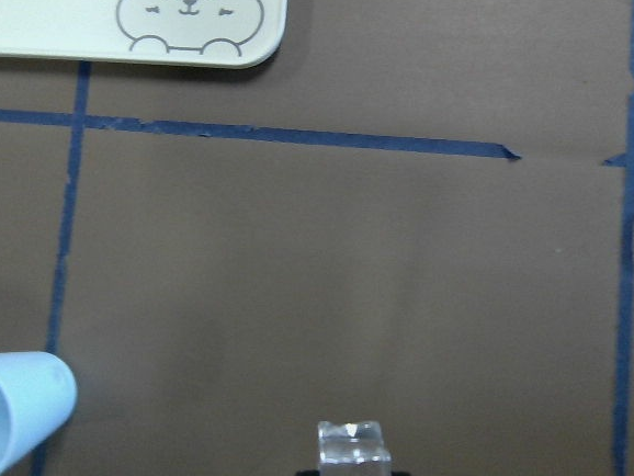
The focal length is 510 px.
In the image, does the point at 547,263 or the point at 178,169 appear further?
the point at 178,169

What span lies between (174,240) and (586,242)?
28.6cm

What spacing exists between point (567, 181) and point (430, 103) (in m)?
0.107

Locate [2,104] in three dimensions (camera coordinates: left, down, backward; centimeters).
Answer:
(24.3, -10.3, -38.6)

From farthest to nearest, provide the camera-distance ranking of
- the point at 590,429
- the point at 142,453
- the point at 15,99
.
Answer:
the point at 15,99 → the point at 142,453 → the point at 590,429

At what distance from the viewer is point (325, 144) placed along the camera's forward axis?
0.363 meters

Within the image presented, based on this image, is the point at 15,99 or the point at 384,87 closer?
the point at 384,87

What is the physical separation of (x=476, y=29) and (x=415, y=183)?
11.8 centimetres

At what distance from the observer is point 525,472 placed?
0.340 m

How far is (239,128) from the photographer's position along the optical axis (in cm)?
36.8

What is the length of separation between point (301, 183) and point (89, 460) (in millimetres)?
251

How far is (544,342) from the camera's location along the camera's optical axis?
34.3 cm

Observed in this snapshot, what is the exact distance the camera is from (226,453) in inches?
14.04

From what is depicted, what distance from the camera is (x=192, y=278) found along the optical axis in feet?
1.200

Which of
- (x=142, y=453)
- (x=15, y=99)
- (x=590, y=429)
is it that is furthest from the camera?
(x=15, y=99)

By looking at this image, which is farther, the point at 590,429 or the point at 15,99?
the point at 15,99

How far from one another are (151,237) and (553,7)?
329 mm

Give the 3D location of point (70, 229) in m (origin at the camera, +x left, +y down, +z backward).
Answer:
(0.184, -0.006, -0.376)

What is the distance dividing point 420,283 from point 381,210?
0.190ft

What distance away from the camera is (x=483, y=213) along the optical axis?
13.81 inches

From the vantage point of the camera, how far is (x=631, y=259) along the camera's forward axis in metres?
0.341

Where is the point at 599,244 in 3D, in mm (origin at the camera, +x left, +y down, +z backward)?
(-190, 4, -343)

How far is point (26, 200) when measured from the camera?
1.247ft
